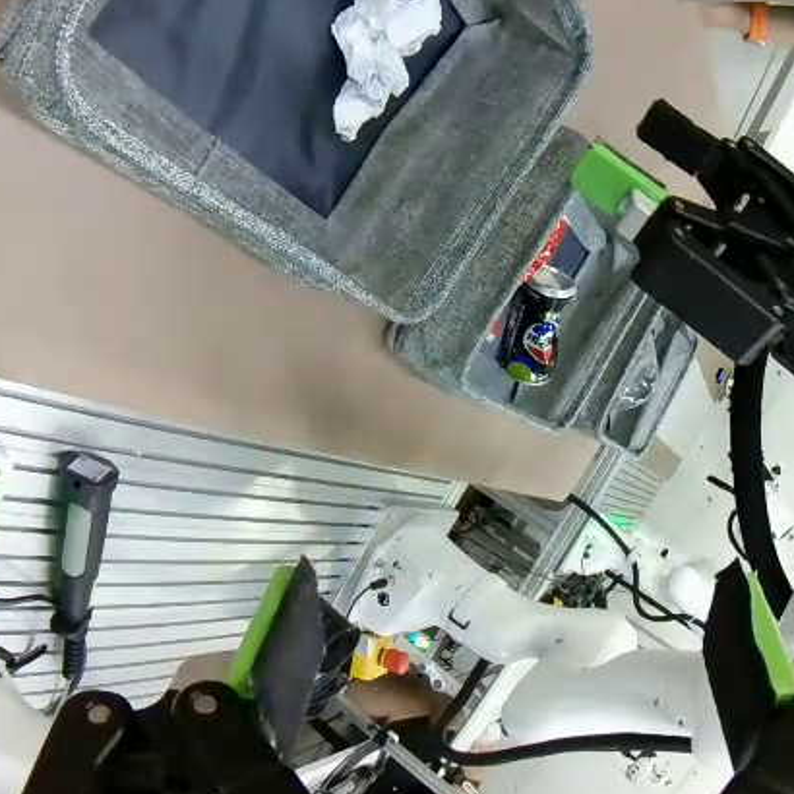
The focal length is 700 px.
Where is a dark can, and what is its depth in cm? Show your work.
Position in the image: (533, 330)
Edge pixels: (521, 383), (551, 269)
Size in the image = sqrt((551 - 521)^2 + (383 - 269)^2) = 118 px
Actual size: about 12.0 cm
Distance = focal length * actual size / size in the image = 700 * 12.0 / 118 = 71.2 cm
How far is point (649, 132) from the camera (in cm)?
33.6
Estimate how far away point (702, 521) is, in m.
3.32
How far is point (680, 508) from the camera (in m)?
3.39
